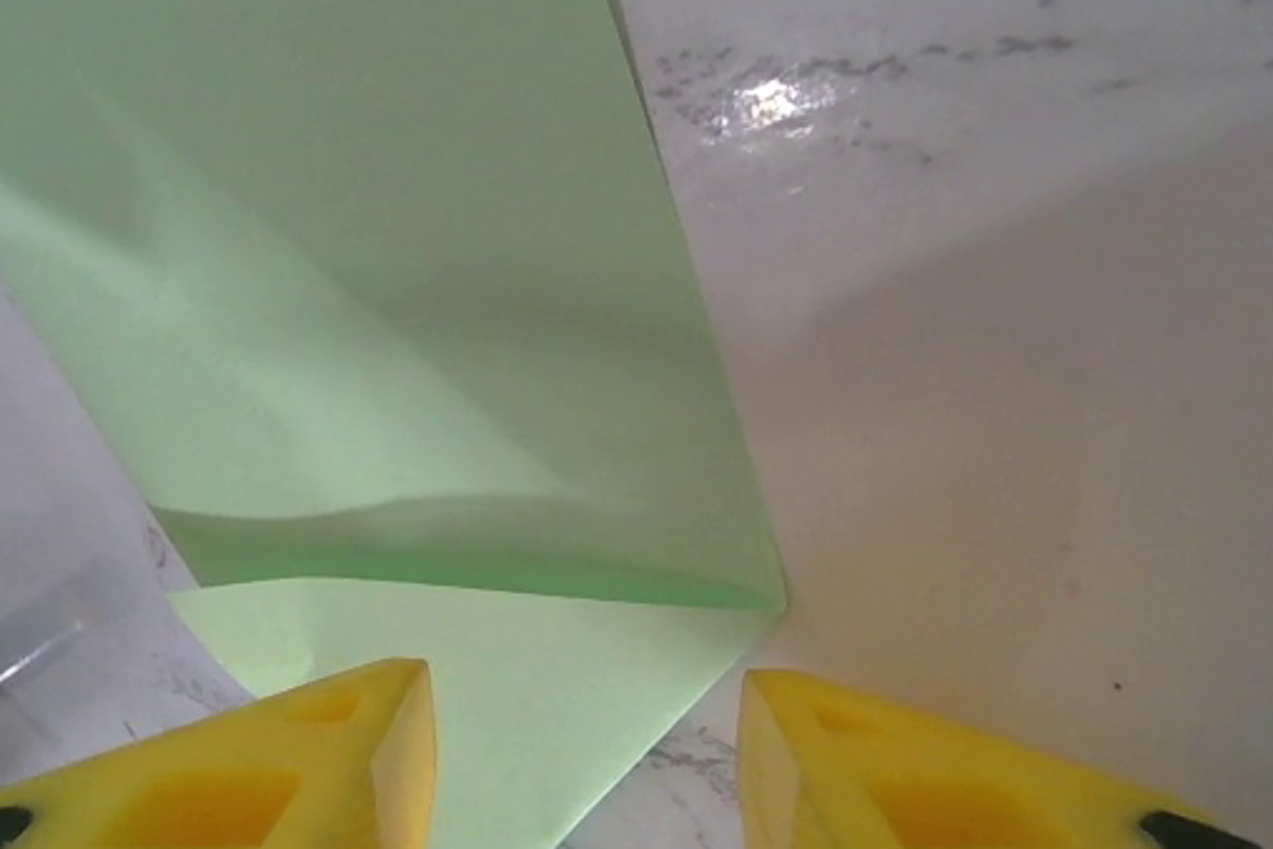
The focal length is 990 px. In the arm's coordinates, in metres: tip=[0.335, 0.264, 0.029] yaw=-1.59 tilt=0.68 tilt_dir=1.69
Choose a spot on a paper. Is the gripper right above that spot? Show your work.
Paper: at (229, 11)
Where the gripper would land: (690, 611)
Gap right in the picture ≈ -0.063 m
Gap up in the picture ≈ 0.055 m
Picture right, in the arm's axes = (cos(yaw), sin(yaw)) = (cos(-1.59), sin(-1.59)) = (-0.019, -1.000)
Picture up, in the arm's axes = (-sin(yaw), cos(yaw)) = (1.000, -0.019)
Move = gap right × picture right + gap up × picture up = -0.063 × (-0.019, -1.000) + 0.055 × (1.000, -0.019) = (0.056, 0.062) m
Goal = tip + move = (0.335, 0.264) + (0.056, 0.062) = (0.391, 0.326) m
Length of the move = √(0.056² + 0.062²) = 0.084 m
Lined up (within 0.02 m)? 0.084 ≥ 0.02, so no
